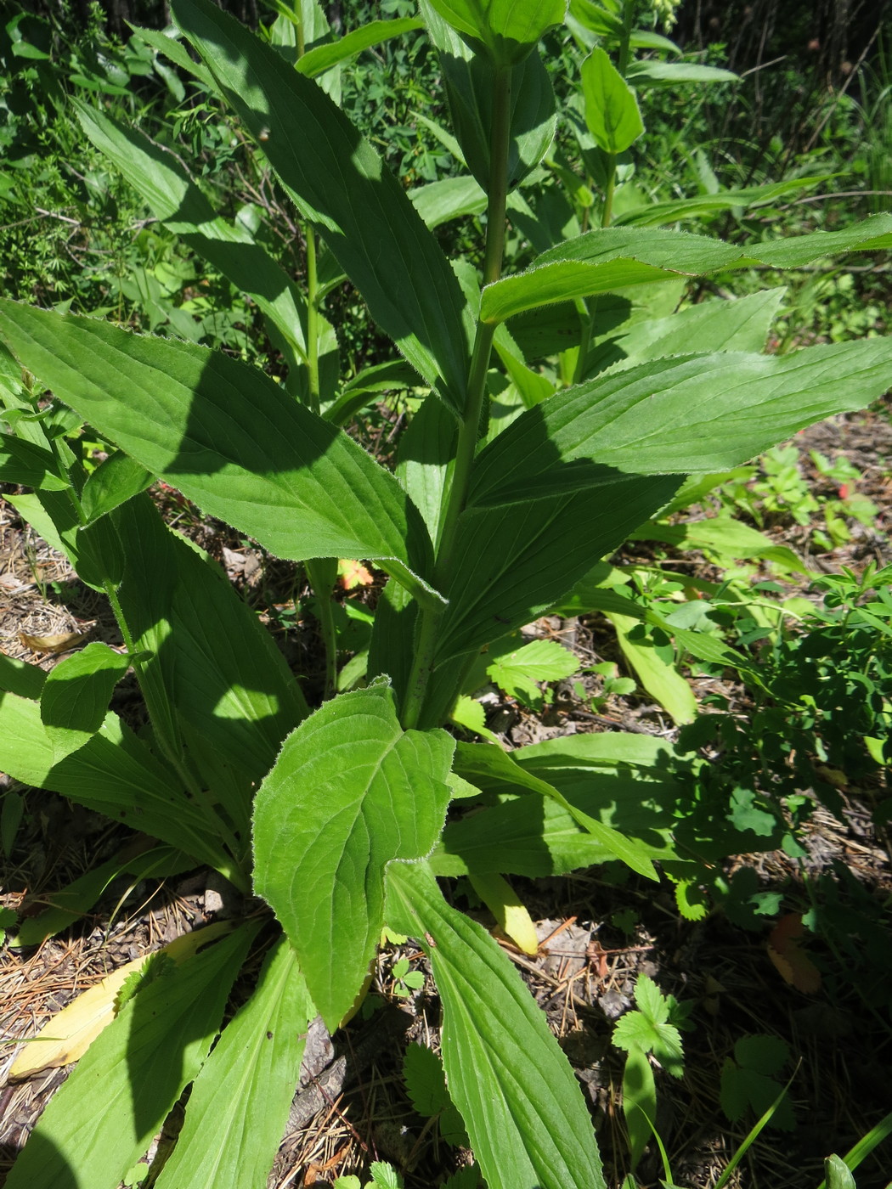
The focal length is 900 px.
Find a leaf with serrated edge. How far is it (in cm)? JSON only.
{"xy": [347, 831], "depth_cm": 37.4}
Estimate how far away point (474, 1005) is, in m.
0.447
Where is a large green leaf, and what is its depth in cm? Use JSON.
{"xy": [205, 662], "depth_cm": 52.0}
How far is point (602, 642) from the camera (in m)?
0.773
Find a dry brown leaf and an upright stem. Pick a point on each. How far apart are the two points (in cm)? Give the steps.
Dry brown leaf: pixel (95, 1011), depth ~ 50.1 cm
Upright stem: pixel (473, 395), depth ~ 40.5 cm
Offset in the image plane ~ 38.5 cm
Depth offset = 50.1 - 40.5 = 9.6 cm
Total distance = sqrt(offset in the image plane**2 + depth offset**2) = sqrt(38.5**2 + 9.6**2) = 39.7 cm
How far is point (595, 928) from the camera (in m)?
0.568
